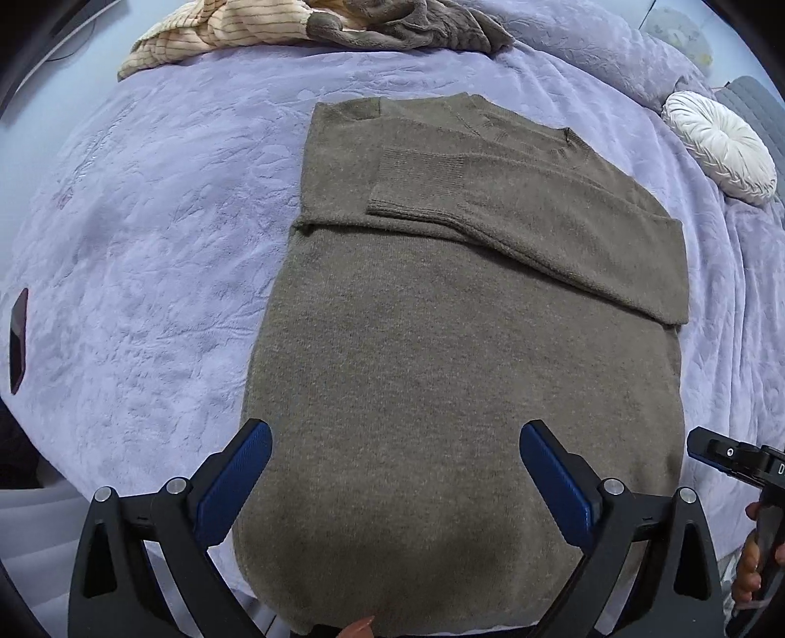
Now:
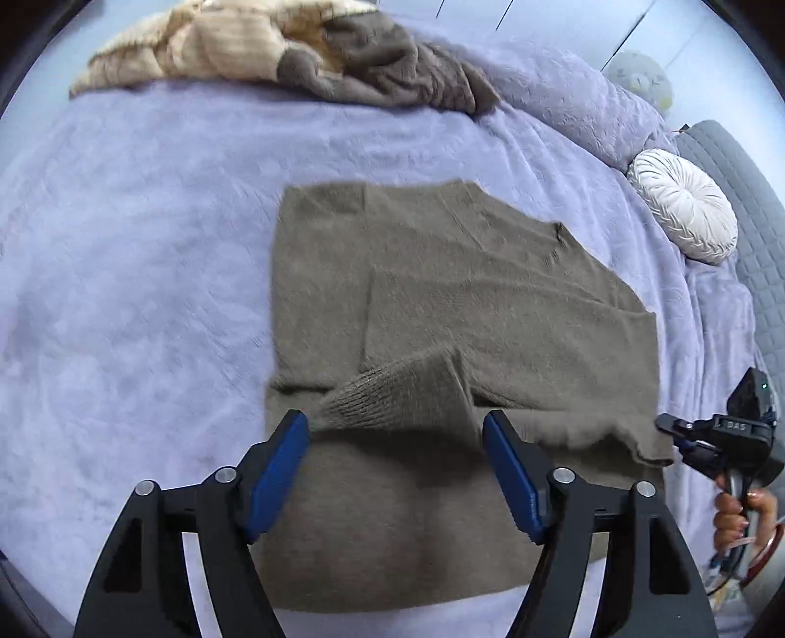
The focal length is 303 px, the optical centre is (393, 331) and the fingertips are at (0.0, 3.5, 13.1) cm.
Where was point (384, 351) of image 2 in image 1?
[387, 198]
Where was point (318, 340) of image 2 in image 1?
[335, 195]
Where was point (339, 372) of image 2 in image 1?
[349, 213]
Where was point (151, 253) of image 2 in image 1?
[210, 157]
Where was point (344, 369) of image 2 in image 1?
[354, 211]
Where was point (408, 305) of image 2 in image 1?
[411, 170]
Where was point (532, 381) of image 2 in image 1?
[531, 237]
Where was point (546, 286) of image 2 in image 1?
[548, 168]
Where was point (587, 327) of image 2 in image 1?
[597, 210]
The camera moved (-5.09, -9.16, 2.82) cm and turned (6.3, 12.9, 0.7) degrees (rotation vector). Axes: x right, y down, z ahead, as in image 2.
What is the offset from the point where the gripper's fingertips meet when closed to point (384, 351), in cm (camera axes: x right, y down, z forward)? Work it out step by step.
Same point in image 1: (387, 198)
Lens distortion: too large to triangulate
Depth ≈ 19.5 cm
Right of the camera = (x − centre x) × depth / focal length = (384 − 393) × 19.5 / 303 = -0.6 cm
Down from the camera = (y − centre y) × depth / focal length = (351 − 331) × 19.5 / 303 = 1.3 cm
Offset = (right, down, depth) − fingertips = (-0.6, 1.3, 19.5) − (0.0, 3.5, 13.1) = (-0.6, -2.2, 6.4) cm
Is that point where the fingertips would close? no
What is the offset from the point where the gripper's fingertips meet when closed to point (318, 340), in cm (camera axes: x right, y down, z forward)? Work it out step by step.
Same point in image 1: (335, 195)
Lens distortion: too large to triangulate
Depth ≈ 19.0 cm
Right of the camera = (x − centre x) × depth / focal length = (318 − 393) × 19.0 / 303 = -4.7 cm
Down from the camera = (y − centre y) × depth / focal length = (340 − 331) × 19.0 / 303 = 0.6 cm
Offset = (right, down, depth) − fingertips = (-4.7, 0.6, 19.0) − (0.0, 3.5, 13.1) = (-4.7, -2.9, 5.9) cm
Is that point where the fingertips would close? no
